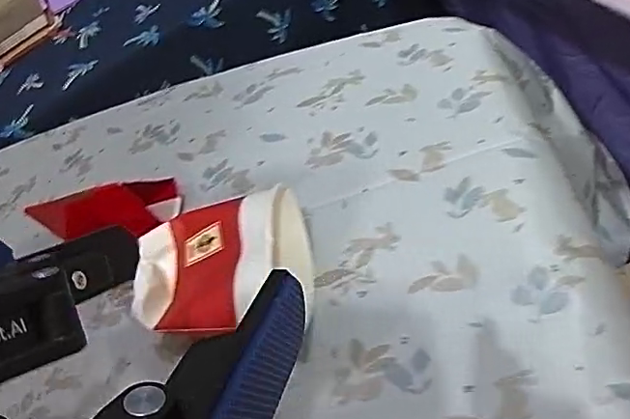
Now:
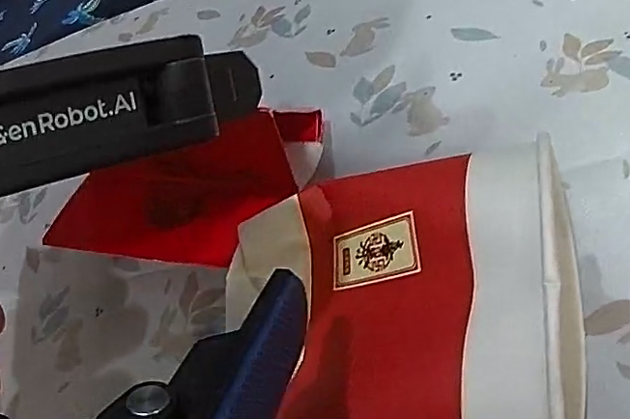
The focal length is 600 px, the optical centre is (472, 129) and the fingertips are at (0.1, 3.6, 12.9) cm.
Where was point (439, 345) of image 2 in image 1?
[226, 279]
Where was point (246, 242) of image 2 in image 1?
[143, 246]
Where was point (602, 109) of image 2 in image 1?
[336, 174]
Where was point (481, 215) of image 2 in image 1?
[244, 221]
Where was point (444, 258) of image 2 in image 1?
[230, 242]
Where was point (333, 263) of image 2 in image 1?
[185, 252]
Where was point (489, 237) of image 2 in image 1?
[246, 231]
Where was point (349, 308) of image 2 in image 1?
[192, 272]
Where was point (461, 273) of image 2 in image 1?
[236, 248]
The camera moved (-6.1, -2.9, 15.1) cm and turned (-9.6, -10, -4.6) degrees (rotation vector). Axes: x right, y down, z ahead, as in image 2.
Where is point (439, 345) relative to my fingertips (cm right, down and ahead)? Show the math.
Match in image 1: (226, 279)
Lens distortion: noticeable, but triangulation still works here
With the camera's turn undone = (226, 279) rotated by (9.6, 10, 4.6) degrees = (339, 156)
Parallax in y = 156 − 345 = -189 px
Pixels from centre = 156 − 129 = 27 px
Depth = (focal length × move down − pixels from centre × move ahead) / parallax = (600 × (-2.9) − 27 × 15.1) / (-189) = (-1740 − 407.7) / (-189) = -2147.7 / (-189) = 11.4 cm
Right of the camera ≈ -0.7 cm
Down from the camera ≈ 4.3 cm
From the fingertips = (right, down, depth) − fingertips = (-0.7, 4.3, 11.4) − (0.1, 3.6, 12.9) = (-0.8, 0.7, -1.5) cm
Would closing now pinch that exact spot? yes
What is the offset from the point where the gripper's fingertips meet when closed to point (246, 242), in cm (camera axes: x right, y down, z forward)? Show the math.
Match in image 1: (143, 246)
Lens distortion: too large to triangulate
Depth by eye ≈ 14.5 cm
Right of the camera ≈ -5.8 cm
Down from the camera ≈ 2.9 cm
From the fingertips = (right, down, depth) − fingertips = (-5.8, 2.9, 14.5) − (0.1, 3.6, 12.9) = (-5.9, -0.7, 1.6) cm
Would closing now pinch that exact spot? no
